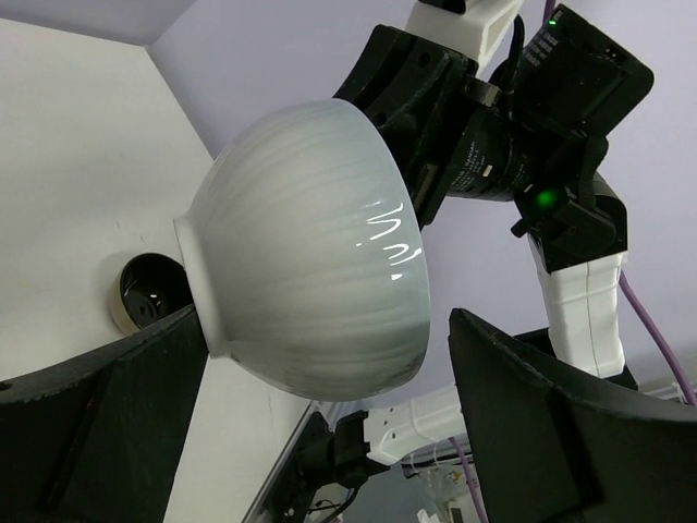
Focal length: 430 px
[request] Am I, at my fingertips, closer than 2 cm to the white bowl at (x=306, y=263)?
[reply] no
